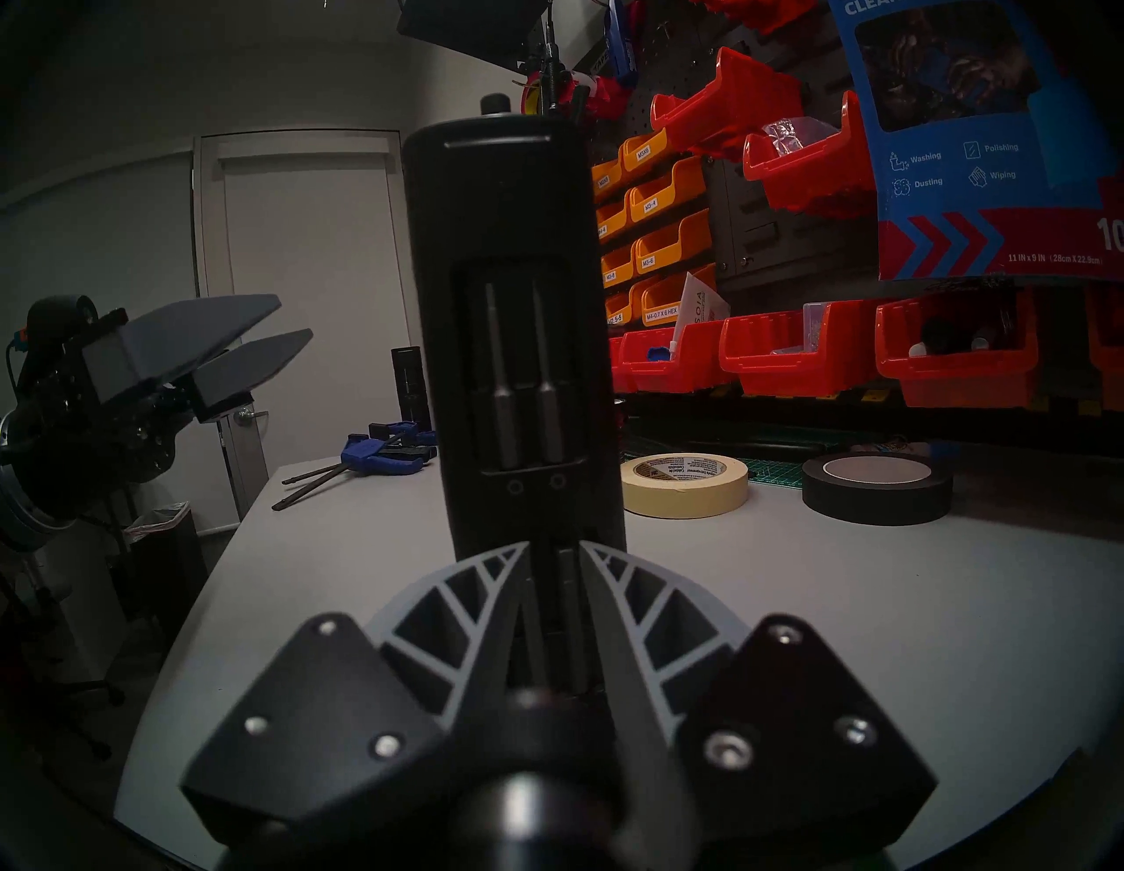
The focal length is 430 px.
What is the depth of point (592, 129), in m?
0.758
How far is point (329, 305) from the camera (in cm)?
212.7
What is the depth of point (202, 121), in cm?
167.1
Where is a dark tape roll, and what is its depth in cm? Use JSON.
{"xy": [860, 488], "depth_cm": 27.0}
